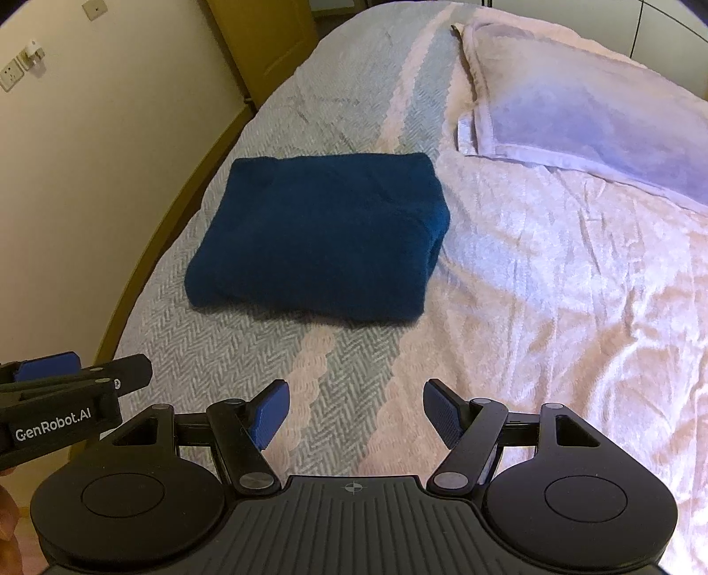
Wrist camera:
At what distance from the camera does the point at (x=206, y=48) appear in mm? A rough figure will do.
901
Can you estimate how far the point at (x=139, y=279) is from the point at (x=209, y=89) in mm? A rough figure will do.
829
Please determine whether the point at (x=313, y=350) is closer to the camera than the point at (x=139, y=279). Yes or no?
Yes
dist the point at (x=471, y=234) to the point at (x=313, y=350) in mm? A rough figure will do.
238
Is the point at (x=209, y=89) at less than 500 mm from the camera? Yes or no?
No
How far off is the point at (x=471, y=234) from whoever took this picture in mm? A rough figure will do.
385
